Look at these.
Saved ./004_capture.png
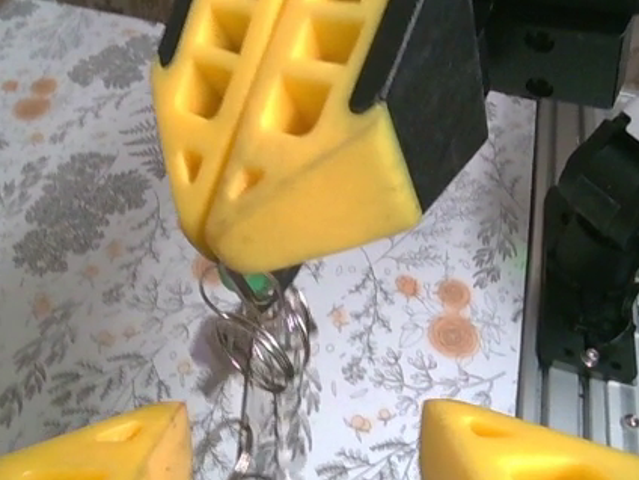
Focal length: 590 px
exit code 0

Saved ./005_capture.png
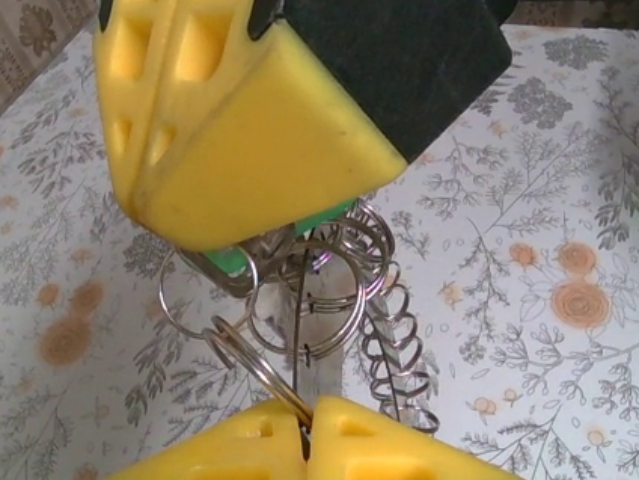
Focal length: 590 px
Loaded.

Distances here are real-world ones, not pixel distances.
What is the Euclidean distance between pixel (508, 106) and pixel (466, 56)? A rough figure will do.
About 51 centimeters

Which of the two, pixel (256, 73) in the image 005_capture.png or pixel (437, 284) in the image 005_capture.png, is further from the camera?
Pixel (437, 284) in the image 005_capture.png

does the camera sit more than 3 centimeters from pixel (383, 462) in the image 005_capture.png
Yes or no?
Yes

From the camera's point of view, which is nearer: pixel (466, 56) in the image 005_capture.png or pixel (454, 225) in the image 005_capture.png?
Pixel (466, 56) in the image 005_capture.png

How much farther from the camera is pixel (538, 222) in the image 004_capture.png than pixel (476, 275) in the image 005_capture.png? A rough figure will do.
10 centimeters

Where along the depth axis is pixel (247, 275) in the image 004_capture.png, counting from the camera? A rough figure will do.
About 11 centimeters

